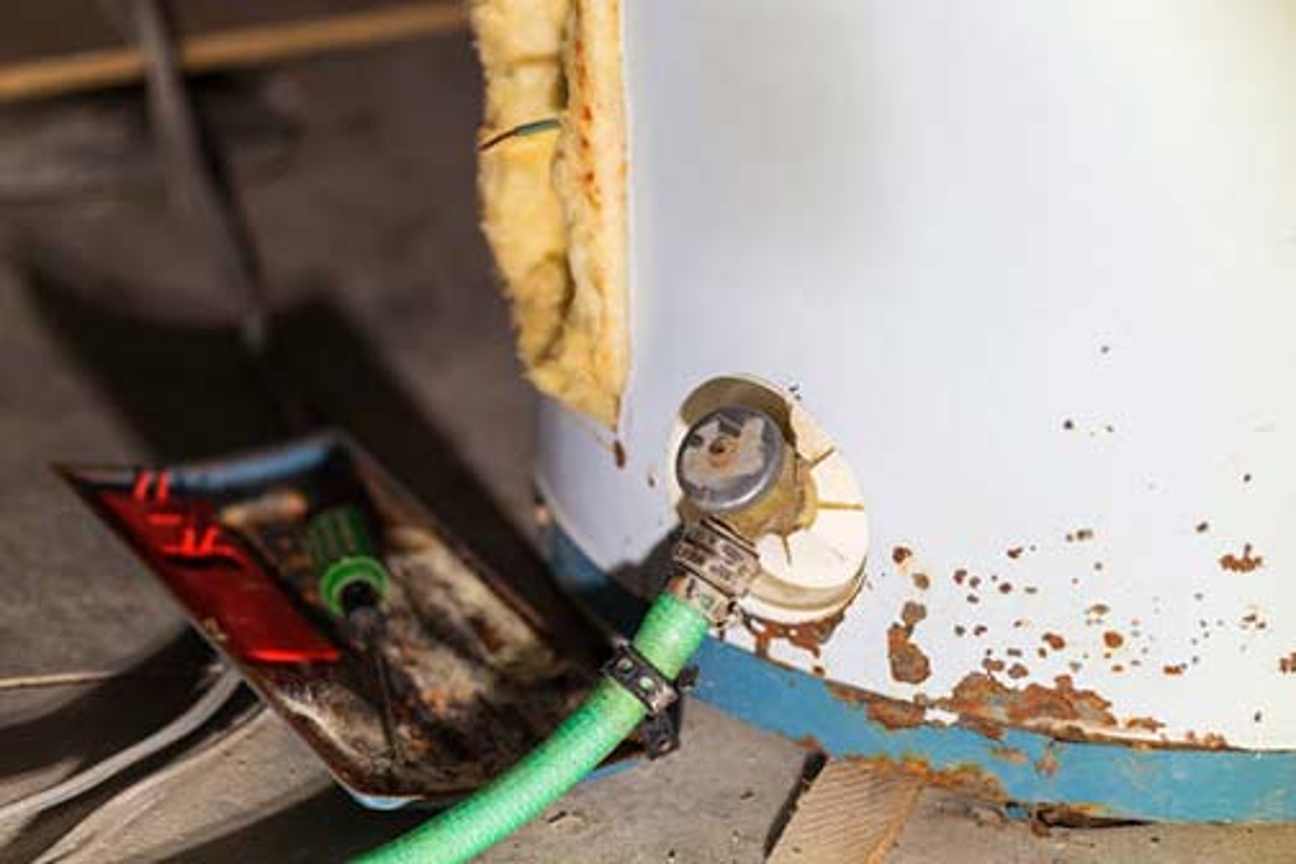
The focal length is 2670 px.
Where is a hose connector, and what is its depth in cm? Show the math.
Position in the image: (713, 569)
Endpoints: (711, 518), (716, 626)
Size in the image = sqrt((716 - 711)^2 + (626 - 518)^2) = 108 px
Actual size: about 4.2 cm
Distance from the camera = focal length * actual size / size in the image = 2670 * 4.2 / 108 = 103.8 cm
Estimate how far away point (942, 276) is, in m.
0.988
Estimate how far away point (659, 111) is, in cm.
104.2
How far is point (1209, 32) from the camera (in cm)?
93.4
